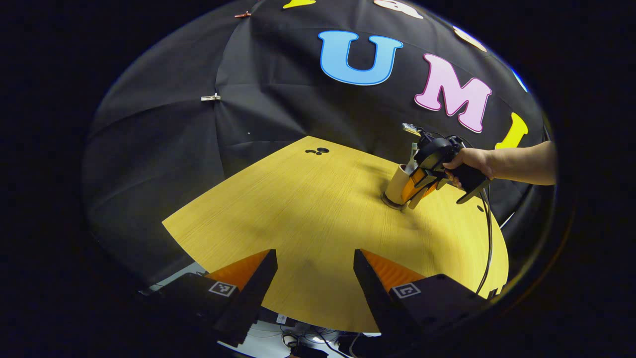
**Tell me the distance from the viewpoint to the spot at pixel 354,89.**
around 20.3 in

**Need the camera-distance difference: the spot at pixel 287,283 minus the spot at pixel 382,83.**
around -10.2 in

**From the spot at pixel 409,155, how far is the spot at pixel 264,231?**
around 26.1 in

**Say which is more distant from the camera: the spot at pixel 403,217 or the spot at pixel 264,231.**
the spot at pixel 403,217

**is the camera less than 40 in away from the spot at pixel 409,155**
yes

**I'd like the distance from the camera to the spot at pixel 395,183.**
around 15.1 in

